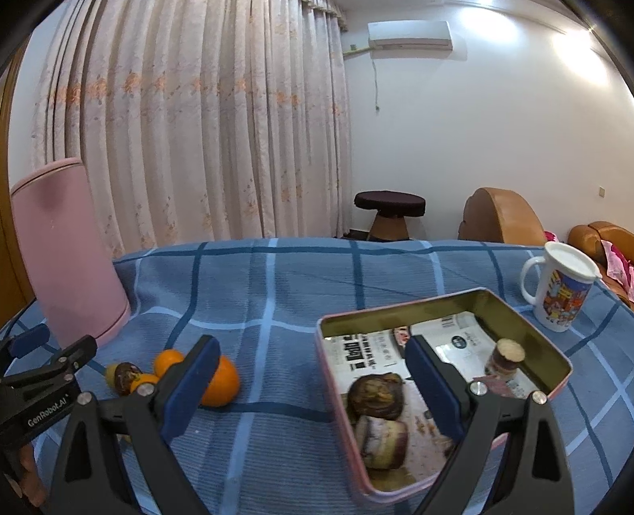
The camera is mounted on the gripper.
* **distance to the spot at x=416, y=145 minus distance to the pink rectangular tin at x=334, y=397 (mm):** 1952
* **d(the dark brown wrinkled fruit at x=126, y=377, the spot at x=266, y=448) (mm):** 127
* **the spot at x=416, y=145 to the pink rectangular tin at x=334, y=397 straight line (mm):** 2480
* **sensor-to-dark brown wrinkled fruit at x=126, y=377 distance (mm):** 138
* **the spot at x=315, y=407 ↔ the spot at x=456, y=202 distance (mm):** 2457
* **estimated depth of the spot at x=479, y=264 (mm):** 287
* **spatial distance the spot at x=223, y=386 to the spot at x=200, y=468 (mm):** 68
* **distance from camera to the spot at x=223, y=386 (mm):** 150
